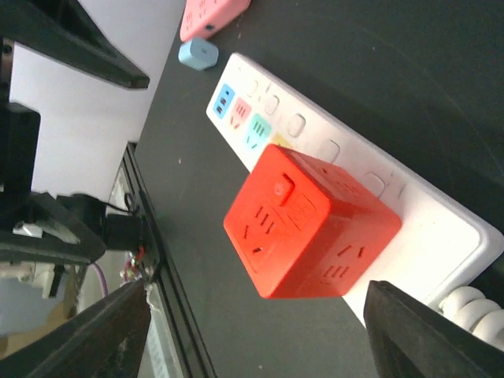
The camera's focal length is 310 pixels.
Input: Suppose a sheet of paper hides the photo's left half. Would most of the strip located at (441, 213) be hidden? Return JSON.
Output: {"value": "no"}
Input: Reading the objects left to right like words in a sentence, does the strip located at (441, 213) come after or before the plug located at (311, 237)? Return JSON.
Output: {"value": "after"}
